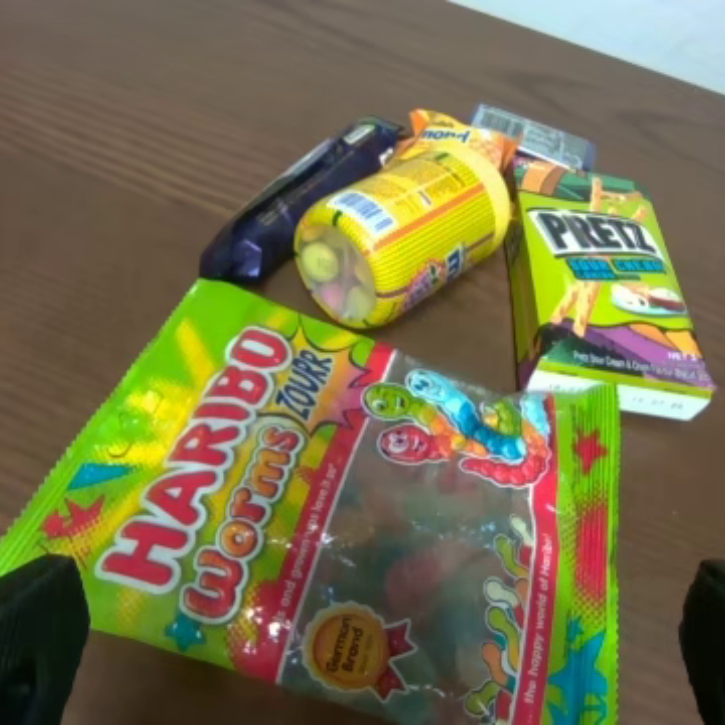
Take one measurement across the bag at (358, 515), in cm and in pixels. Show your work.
Physical span ≈ 18.4 cm
Edge pixels: (74, 441), (614, 583)
Span in the image = sqrt((614 - 74)^2 + (583 - 441)^2) = 558 px
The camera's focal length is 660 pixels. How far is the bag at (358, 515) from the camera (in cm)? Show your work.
Distance = focal length * physical span / span in the image = 660 * 18.4 / 558 = 21.8 cm
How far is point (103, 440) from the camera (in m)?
0.219
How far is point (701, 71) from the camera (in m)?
0.543
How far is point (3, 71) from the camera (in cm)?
35.9
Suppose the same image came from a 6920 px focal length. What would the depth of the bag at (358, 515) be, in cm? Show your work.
Distance = focal length * physical span / span in the image = 6920 * 18.4 / 558 = 228.2 cm
